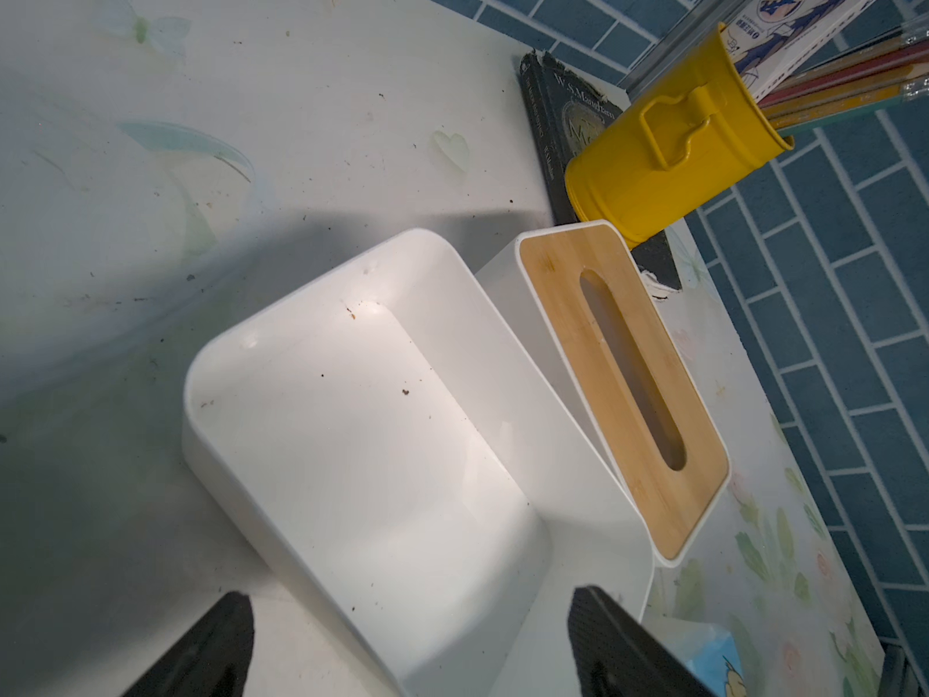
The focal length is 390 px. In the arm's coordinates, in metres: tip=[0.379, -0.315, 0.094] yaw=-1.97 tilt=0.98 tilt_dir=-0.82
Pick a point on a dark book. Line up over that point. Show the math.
Dark book: at (570, 112)
Going straight down, the gripper lands at: (309, 577)
Error right in the picture ≈ 0.209 m
Error up in the picture ≈ 0.371 m
Picture right, in the arm's axes = (cos(yaw), sin(yaw)) = (cos(-1.97), sin(-1.97)) = (-0.389, -0.921)
Picture up, in the arm's axes = (-sin(yaw), cos(yaw)) = (0.921, -0.389)
Move = error right × picture right + error up × picture up = 0.209 × (-0.389, -0.921) + 0.371 × (0.921, -0.389) = (0.260, -0.337) m
New position = tip + move = (0.379, -0.315) + (0.260, -0.337) = (0.639, -0.652) m
Length of the move = √(0.260² + (-0.337)²) = 0.426 m
Lined up before the move (within 0.02 m)? 0.426 ≥ 0.02, so no
